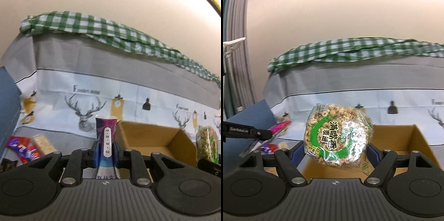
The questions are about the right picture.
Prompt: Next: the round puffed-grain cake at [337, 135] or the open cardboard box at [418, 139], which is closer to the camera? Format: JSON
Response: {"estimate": "round puffed-grain cake"}

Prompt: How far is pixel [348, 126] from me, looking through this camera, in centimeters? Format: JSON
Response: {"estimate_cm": 13.3}

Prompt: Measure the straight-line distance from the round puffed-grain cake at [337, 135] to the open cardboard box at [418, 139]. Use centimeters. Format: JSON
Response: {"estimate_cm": 30.5}

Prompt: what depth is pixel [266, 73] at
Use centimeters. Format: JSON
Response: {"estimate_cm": 92.0}

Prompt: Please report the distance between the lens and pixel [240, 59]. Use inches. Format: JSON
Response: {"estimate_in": 31.5}

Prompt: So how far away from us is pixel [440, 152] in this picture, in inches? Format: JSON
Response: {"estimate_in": 13.7}

